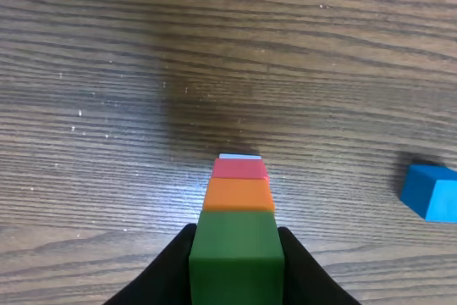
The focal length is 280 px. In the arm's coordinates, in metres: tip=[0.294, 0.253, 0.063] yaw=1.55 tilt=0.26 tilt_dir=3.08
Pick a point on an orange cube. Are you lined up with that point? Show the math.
Orange cube: pixel (239, 195)
Spot straight below the gripper: (235, 240)
Error right in the picture ≈ 0.002 m
Error up in the picture ≈ 0.014 m
Picture right, in the arm's axes = (cos(yaw), sin(yaw)) = (cos(1.55), sin(1.55)) = (0.021, 1.000)
Picture up, in the arm's axes = (-sin(yaw), cos(yaw)) = (-1.000, 0.021)
Move = error right × picture right + error up × picture up = 0.002 × (0.021, 1.000) + 0.014 × (-1.000, 0.021) = (-0.014, 0.002) m
New position = tip + move = (0.294, 0.253) + (-0.014, 0.002) = (0.280, 0.255) m
Distance to move = √((-0.014)² + 0.002²) = 0.014 m
Lined up (within 0.02 m)? 0.014 < 0.02, so yes
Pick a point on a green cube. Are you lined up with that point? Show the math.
Green cube: pixel (236, 264)
Spot straight below the gripper: (235, 240)
Error right in the picture ≈ 0.001 m
Error up in the picture ≈ 0.008 m, after correcting for the viewing angle (in raw pixels, the point is below the landing spot)
Picture right, in the arm's axes = (cos(yaw), sin(yaw)) = (cos(1.55), sin(1.55)) = (0.021, 1.000)
Picture up, in the arm's axes = (-sin(yaw), cos(yaw)) = (-1.000, 0.021)
Move = error right × picture right + error up × picture up = 0.001 × (0.021, 1.000) + 0.008 × (-1.000, 0.021) = (-0.008, 0.001) m
New position = tip + move = (0.294, 0.253) + (-0.008, 0.001) = (0.286, 0.254) m
Distance to move = √((-0.008)² + 0.001²) = 0.008 m
Lined up (within 0.02 m)? 0.008 < 0.02, so yes
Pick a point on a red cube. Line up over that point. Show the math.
Red cube: pixel (239, 168)
Spot straight below the gripper: (235, 240)
Error right in the picture ≈ 0.002 m
Error up in the picture ≈ 0.016 m
Picture right, in the arm's axes = (cos(yaw), sin(yaw)) = (cos(1.55), sin(1.55)) = (0.021, 1.000)
Picture up, in the arm's axes = (-sin(yaw), cos(yaw)) = (-1.000, 0.021)
Move = error right × picture right + error up × picture up = 0.002 × (0.021, 1.000) + 0.016 × (-1.000, 0.021) = (-0.016, 0.002) m
New position = tip + move = (0.294, 0.253) + (-0.016, 0.002) = (0.278, 0.255) m
Distance to move = √((-0.016)² + 0.002²) = 0.016 m
Lined up before moving (within 0.02 m)? 0.016 < 0.02, so yes
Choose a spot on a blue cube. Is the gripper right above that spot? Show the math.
Blue cube: pixel (441, 192)
Spot straight below the gripper: (235, 240)
Error right in the picture ≈ 0.115 m
Error up in the picture ≈ -0.001 m
Picture right, in the arm's axes = (cos(yaw), sin(yaw)) = (cos(1.55), sin(1.55)) = (0.021, 1.000)
Picture up, in the arm's axes = (-sin(yaw), cos(yaw)) = (-1.000, 0.021)
Move = error right × picture right + error up × picture up = 0.115 × (0.021, 1.000) + (-0.001) × (-1.000, 0.021) = (0.003, 0.115) m
New position = tip + move = (0.294, 0.253) + (0.003, 0.115) = (0.297, 0.368) m
Distance to move = √(0.003² + 0.115²) = 0.115 m
Lined up (within 0.02 m)? 0.115 ≥ 0.02, so no
